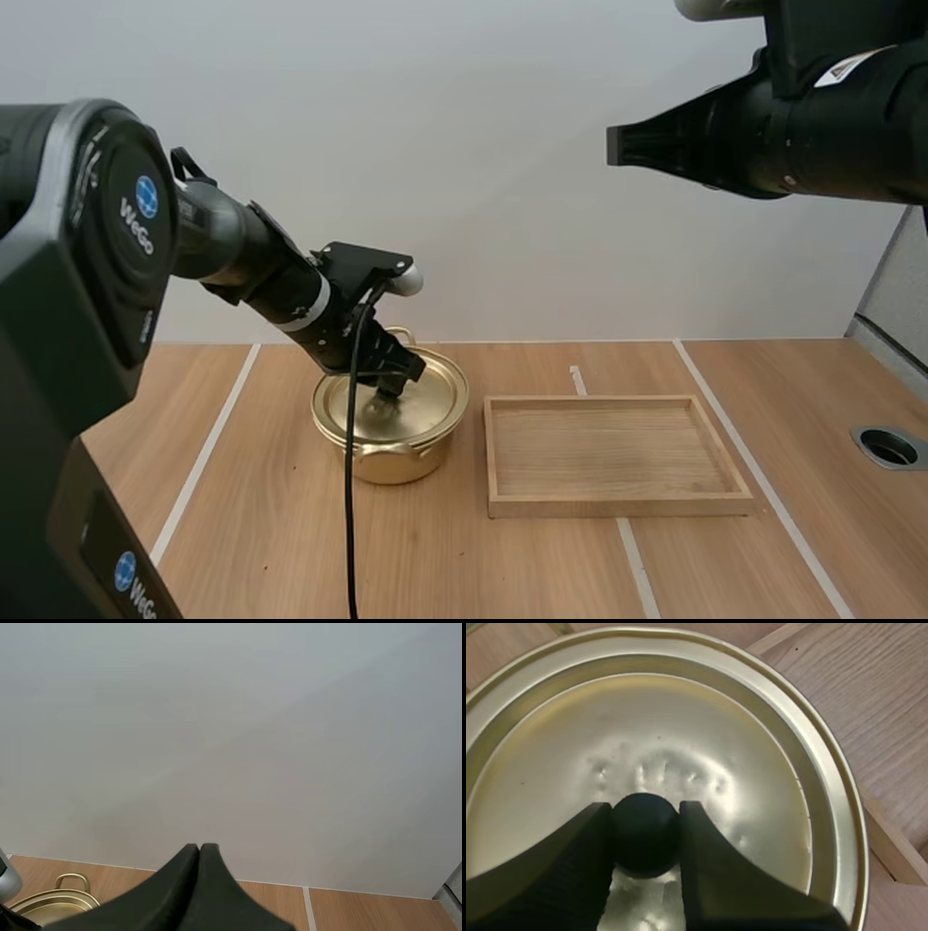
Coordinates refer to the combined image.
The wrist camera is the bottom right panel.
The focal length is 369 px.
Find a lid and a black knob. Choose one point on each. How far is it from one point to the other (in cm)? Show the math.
Lid: pixel (688, 717), depth ≈ 15.0 cm
Black knob: pixel (646, 832), depth ≈ 11.3 cm
Offset in the image plane ≈ 3.9 cm
Depth offset = 15.0 - 11.3 = 3.7 cm
Straight-line distance = sqrt(offset in the image plane^2 + depth offset^2) = sqrt(3.9^2 + 3.7^2) = 5.4 cm
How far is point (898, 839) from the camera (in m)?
0.193
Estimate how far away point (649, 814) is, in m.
0.115
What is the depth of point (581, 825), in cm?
10.0
